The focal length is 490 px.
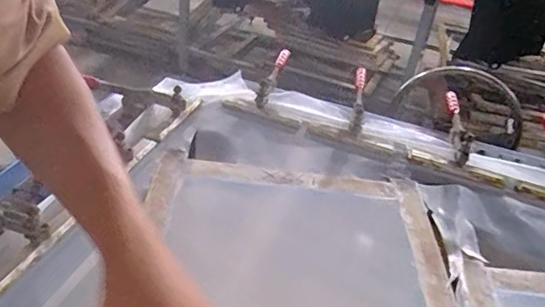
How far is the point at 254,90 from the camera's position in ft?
2.753

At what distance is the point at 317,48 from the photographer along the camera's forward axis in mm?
2369

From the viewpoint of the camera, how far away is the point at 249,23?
269.8cm

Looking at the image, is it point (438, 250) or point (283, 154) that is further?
point (283, 154)

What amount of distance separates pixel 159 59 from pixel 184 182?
1923 millimetres

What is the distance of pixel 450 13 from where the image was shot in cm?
250.9

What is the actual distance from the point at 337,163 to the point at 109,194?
1.624ft

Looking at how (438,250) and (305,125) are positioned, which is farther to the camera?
(305,125)

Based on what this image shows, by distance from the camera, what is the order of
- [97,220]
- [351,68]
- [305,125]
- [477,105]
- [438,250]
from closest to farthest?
[97,220]
[438,250]
[305,125]
[477,105]
[351,68]

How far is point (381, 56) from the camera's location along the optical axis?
2436 millimetres

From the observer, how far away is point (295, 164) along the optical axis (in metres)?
0.752

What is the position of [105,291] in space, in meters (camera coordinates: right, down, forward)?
(-0.105, 0.087, 0.304)

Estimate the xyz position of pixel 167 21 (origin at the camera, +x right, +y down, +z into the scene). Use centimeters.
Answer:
(-54.3, -68.3, 247.5)

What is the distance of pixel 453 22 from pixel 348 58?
0.659 metres

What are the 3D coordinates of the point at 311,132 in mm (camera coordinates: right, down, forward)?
(66, -36, 830)

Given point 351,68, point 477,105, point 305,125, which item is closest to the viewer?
point 305,125

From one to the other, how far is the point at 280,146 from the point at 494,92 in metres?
1.393

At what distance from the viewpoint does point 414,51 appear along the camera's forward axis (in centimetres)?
252.8

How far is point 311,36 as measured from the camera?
2335mm

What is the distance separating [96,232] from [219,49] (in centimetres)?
220.0

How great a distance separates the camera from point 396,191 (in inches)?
29.12

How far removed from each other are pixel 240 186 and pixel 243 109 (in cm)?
18.4

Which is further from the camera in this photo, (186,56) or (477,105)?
(186,56)
